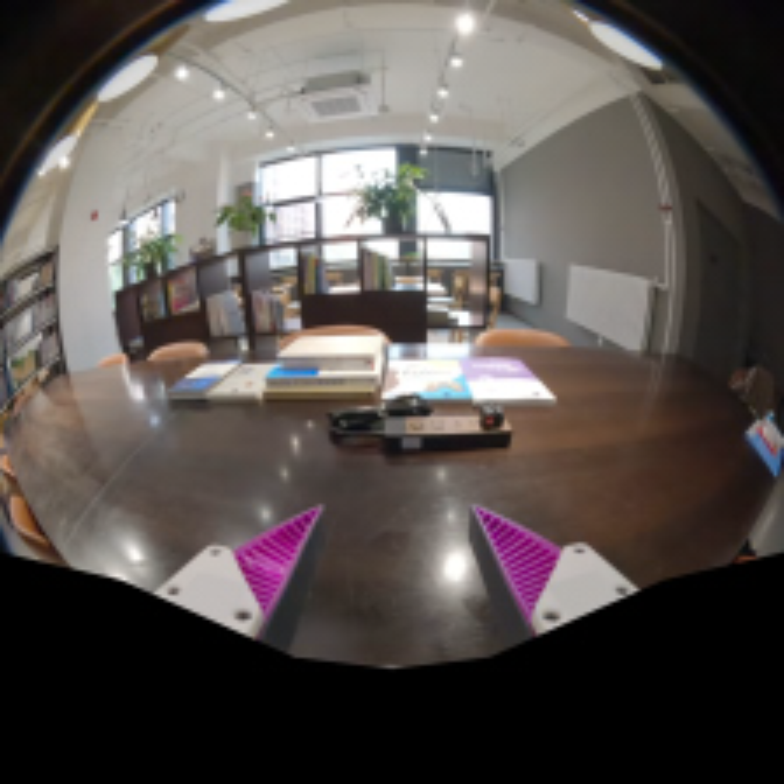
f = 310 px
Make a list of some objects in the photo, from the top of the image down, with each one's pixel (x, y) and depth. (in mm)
1. green potted plant: [390, 197]; 1617 mm
2. green potted plant: [243, 215]; 1788 mm
3. white radiator: [519, 274]; 4799 mm
4. white radiator: [614, 306]; 2413 mm
5. dark wooden bookshelf: [400, 316]; 1803 mm
6. orange chair: [498, 337]; 1089 mm
7. orange chair: [173, 351]; 1132 mm
8. stacked thick book: [313, 365]; 712 mm
9. blue white book: [281, 376]; 689 mm
10. purple white book: [491, 379]; 714 mm
11. blue white book: [204, 379]; 755 mm
12. blue white book: [428, 379]; 736 mm
13. black power strip: [400, 432]; 499 mm

